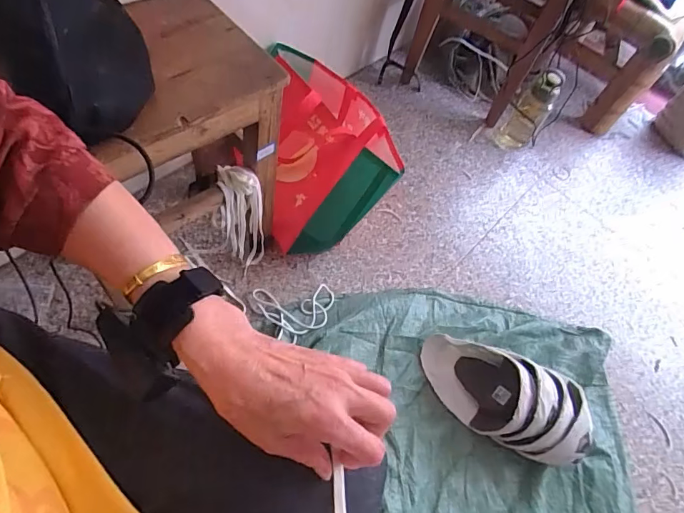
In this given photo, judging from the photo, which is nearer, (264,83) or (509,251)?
(264,83)

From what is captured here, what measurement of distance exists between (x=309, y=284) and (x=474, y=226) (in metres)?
0.42

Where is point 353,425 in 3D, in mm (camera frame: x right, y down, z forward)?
(8, 114, 298)

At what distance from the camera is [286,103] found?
96.0 cm

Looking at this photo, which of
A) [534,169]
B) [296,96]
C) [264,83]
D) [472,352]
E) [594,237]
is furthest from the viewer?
[534,169]

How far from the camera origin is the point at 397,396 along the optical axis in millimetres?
795

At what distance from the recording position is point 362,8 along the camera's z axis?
1.26 metres

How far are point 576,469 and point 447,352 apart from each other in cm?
28.9

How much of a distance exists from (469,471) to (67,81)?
0.81 metres

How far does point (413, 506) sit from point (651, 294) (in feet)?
2.35

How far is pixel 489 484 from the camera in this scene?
0.76 metres

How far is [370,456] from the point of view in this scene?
0.991 feet

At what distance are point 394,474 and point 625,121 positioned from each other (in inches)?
46.80

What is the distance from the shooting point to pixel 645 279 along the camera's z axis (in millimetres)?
1001

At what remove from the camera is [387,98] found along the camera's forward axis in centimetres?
129.8

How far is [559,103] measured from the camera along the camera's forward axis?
123.0 centimetres

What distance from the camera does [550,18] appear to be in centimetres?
92.5

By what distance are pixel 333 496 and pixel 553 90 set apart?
1017 millimetres

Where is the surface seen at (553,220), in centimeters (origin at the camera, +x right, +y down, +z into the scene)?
(51.2, -8.7, 106.9)

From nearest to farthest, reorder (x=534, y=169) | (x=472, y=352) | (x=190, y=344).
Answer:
(x=190, y=344), (x=472, y=352), (x=534, y=169)

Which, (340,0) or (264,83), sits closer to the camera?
(264,83)

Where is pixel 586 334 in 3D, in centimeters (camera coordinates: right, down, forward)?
(49.6, 15.9, 89.6)

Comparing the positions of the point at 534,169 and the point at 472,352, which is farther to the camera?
the point at 534,169
